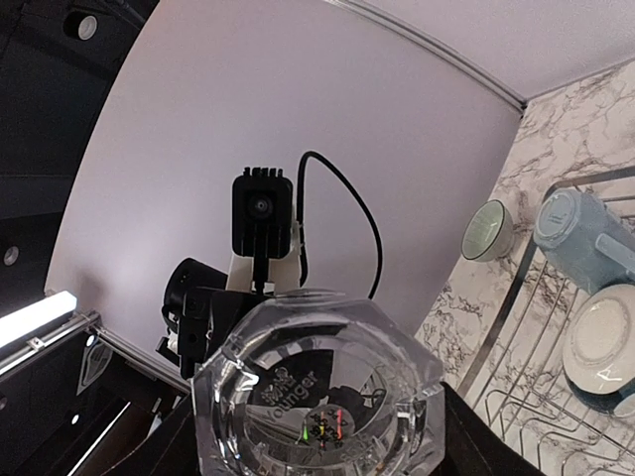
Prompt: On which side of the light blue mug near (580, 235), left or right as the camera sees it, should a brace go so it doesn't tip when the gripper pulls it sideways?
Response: left

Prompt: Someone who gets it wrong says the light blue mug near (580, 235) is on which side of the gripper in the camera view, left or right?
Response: left

